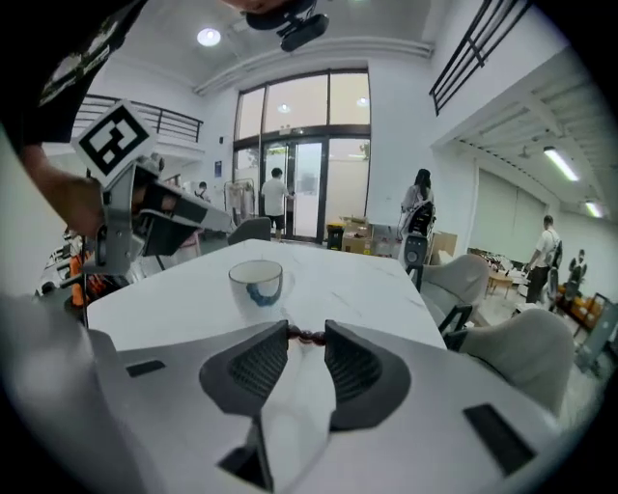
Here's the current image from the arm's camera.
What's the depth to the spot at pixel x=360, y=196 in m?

2.77 m

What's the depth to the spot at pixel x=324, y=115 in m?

2.42 m

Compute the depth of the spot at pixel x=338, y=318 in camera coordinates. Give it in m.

0.24 m

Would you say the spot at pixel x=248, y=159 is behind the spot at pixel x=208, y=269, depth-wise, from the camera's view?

Yes

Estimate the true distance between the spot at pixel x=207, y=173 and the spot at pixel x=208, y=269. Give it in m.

4.35 m

